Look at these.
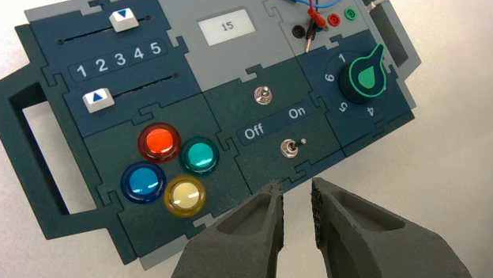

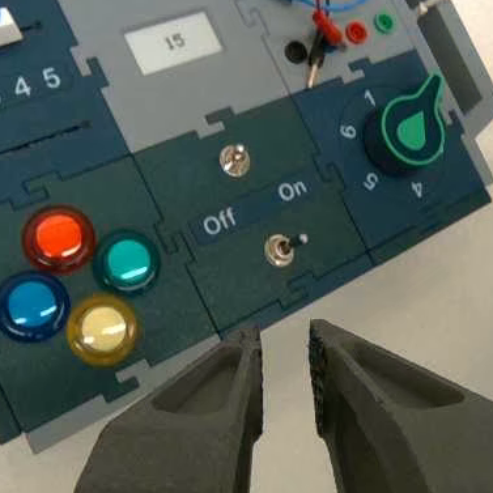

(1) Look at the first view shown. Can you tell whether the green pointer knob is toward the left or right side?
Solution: Right.
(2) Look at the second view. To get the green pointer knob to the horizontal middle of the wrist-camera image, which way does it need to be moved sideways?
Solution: Left.
